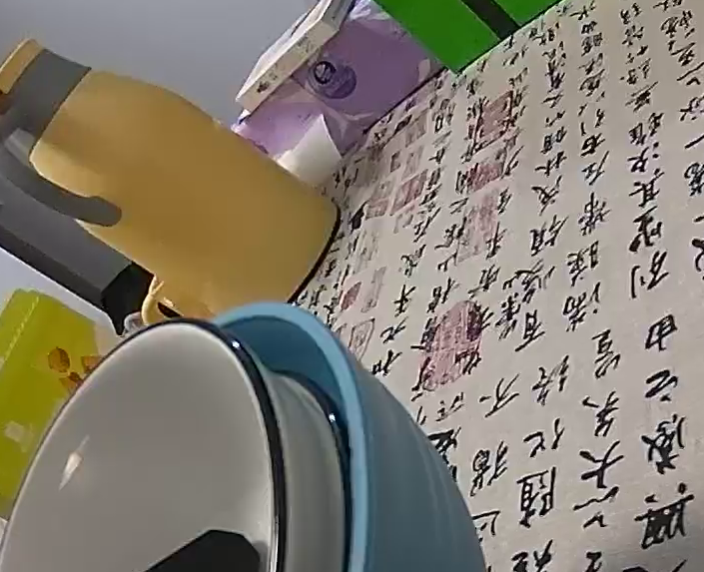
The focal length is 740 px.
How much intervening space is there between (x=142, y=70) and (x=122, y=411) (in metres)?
3.54

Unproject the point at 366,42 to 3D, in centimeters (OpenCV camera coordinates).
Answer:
(1.2, -23.6, 69.0)

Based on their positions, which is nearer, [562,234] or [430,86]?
[562,234]

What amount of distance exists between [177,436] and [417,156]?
18.52 inches

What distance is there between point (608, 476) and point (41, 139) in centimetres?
50.4

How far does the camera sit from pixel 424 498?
4.58 inches

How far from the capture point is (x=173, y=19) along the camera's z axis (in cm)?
316.5

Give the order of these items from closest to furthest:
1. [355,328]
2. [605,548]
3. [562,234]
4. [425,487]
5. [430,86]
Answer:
[425,487]
[605,548]
[562,234]
[355,328]
[430,86]

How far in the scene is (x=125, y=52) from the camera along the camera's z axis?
3.34 metres

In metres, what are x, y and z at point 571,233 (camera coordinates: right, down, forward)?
(0.111, -0.029, 0.369)

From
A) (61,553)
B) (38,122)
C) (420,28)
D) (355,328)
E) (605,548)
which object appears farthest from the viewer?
(420,28)

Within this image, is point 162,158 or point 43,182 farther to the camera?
point 162,158

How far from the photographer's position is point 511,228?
0.42 metres

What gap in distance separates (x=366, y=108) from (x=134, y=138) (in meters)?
0.26

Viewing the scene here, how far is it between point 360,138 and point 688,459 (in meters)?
0.58

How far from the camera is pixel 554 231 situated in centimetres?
38.2

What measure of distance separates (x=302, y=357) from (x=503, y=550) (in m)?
0.17

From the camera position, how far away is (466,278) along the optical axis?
0.43m

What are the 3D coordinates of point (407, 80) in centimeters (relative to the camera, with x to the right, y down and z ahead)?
(5.3, -20.5, 71.5)

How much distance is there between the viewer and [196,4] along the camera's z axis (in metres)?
3.08

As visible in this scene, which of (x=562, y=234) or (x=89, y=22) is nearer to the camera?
(x=562, y=234)

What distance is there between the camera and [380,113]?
746mm

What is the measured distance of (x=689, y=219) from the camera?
30.1 cm
